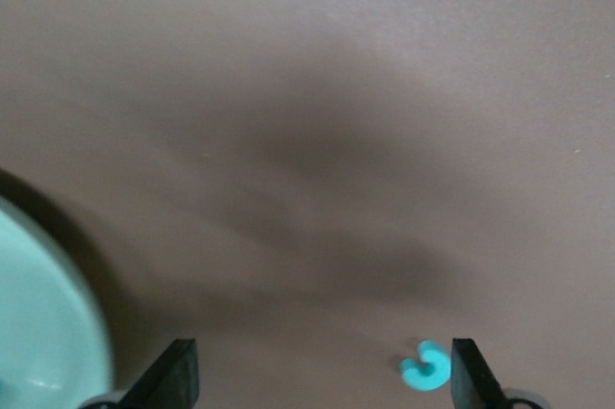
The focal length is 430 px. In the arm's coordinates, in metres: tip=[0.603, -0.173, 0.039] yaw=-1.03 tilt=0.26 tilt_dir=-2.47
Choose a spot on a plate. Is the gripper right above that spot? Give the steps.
Plate: pixel (51, 340)
Going straight down, the gripper lands at: (327, 283)
Offset right in the picture ≈ -0.133 m
Offset up in the picture ≈ -0.023 m
Picture right, in the arm's axes = (cos(yaw), sin(yaw)) = (cos(-1.03), sin(-1.03)) = (0.515, -0.857)
Picture up, in the arm's axes = (-sin(yaw), cos(yaw)) = (0.857, 0.515)
Move = offset right * picture right + offset up * picture up = -0.133 * (0.515, -0.857) + (-0.023) * (0.857, 0.515) = (-0.088, 0.102) m
New position = tip + move = (0.603, -0.173) + (-0.088, 0.102) = (0.515, -0.071) m
Length of the move = sqrt((-0.088)^2 + 0.102^2) = 0.135 m
Lined up (within 0.02 m)? 0.135 >= 0.02, so no
